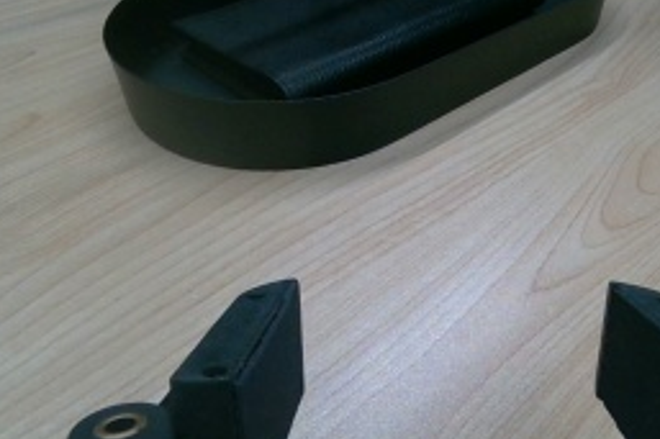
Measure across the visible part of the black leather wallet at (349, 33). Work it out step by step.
True span: about 18.8 cm
Opposite edges: (189, 54), (531, 11)
Apparent span = sqrt((531 - 189)^2 + (54 - 11)^2) = 345 px
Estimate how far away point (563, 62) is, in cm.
29.6
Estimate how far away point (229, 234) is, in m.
0.20
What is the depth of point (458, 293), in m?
0.19
